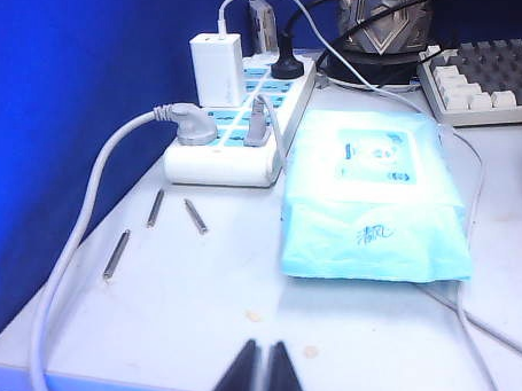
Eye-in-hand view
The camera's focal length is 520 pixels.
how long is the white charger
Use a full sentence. Measured end to end, the white charger is approximately 75 millimetres.
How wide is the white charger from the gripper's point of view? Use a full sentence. For the white charger, the width is 49 millimetres.
